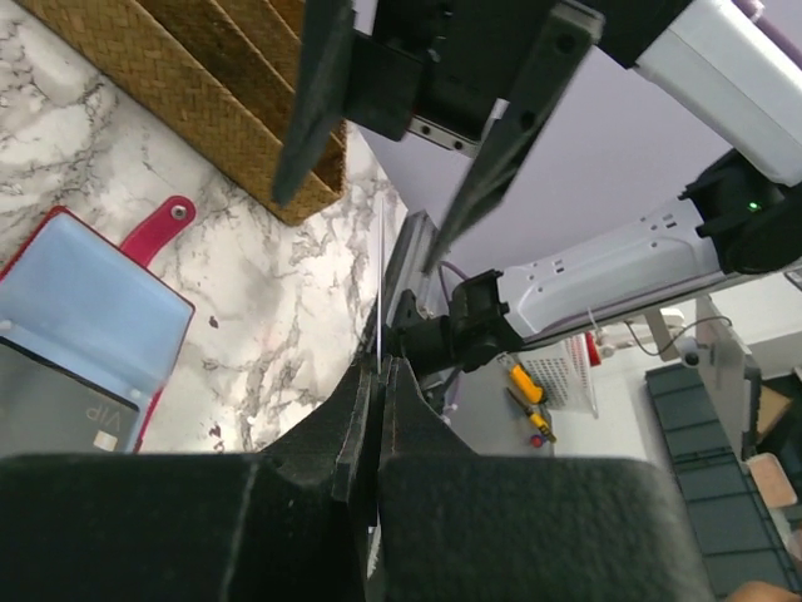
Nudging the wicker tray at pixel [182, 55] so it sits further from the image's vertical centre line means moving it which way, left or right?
Left.

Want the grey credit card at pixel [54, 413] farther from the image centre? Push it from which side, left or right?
Right.

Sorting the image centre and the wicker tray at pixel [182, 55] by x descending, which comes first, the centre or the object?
The centre.

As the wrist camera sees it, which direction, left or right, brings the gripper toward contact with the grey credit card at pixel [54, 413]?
Left.

